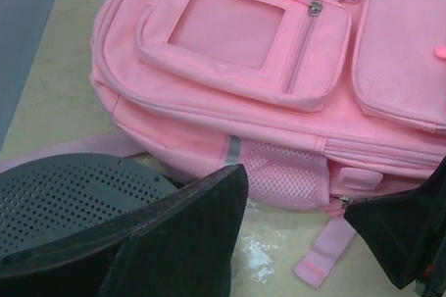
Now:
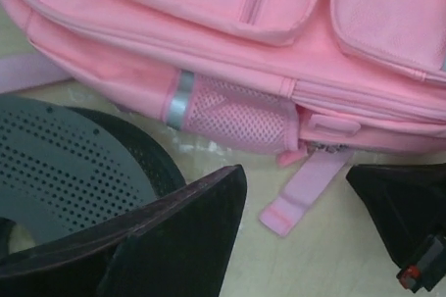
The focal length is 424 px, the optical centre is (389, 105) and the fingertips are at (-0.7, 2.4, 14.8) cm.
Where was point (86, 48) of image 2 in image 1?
[157, 125]
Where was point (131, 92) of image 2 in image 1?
[191, 158]
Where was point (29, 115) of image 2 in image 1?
[104, 167]
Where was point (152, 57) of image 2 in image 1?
[208, 126]
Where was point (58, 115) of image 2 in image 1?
[127, 166]
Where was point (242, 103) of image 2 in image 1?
[281, 164]
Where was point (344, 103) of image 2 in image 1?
[368, 154]
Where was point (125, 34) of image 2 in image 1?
[189, 109]
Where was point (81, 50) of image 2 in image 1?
[153, 127]
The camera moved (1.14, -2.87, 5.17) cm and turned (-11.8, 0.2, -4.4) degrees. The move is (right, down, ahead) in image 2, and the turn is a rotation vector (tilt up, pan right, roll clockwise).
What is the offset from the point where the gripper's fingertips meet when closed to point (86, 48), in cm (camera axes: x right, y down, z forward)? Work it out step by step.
Same point in image 1: (157, 125)
Lens distortion: small
With the camera's turn undone = (157, 125) rotated by (11.8, -0.2, 4.4) degrees = (154, 19)
Disparity in x = 154 − 86 = 68 px
Pixels from centre = 154 − 389 = -235 px
Depth = (focal length × move right − pixels from centre × move ahead) ÷ disparity = (424 × 1.14 − (-235) × 5.17) ÷ 68 = (483.36 − (-1214.95)) ÷ 68 = 1698.31 ÷ 68 = 25.0 cm
Right of the camera ≈ -18.1 cm
Down from the camera ≈ -3.4 cm
Offset = (right, down, depth) − fingertips = (-18.1, -3.4, 25.0) − (-0.7, 2.4, 14.8) = (-17.4, -5.8, 10.2) cm
Between the fingers? no
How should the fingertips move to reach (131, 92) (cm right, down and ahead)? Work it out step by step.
Same point in image 1: (191, 158)
Lens distortion: small
With the camera's turn undone = (191, 158) rotated by (11.8, -0.2, 4.4) degrees = (189, 55)
Disparity in x = 189 − 131 = 58 px
Pixels from centre = 189 − 389 = -200 px
Depth = (focal length × move right − pixels from centre × move ahead) ÷ disparity = (424 × 1.14 − (-200) × 5.17) ÷ 58 = (483.36 − (-1034)) ÷ 58 = 1517.36 ÷ 58 = 26.2 cm
Right of the camera ≈ -16.1 cm
Down from the camera ≈ -0.8 cm
Offset = (right, down, depth) − fingertips = (-16.1, -0.8, 26.2) − (-0.7, 2.4, 14.8) = (-15.4, -3.2, 11.4) cm
Between the fingers? no
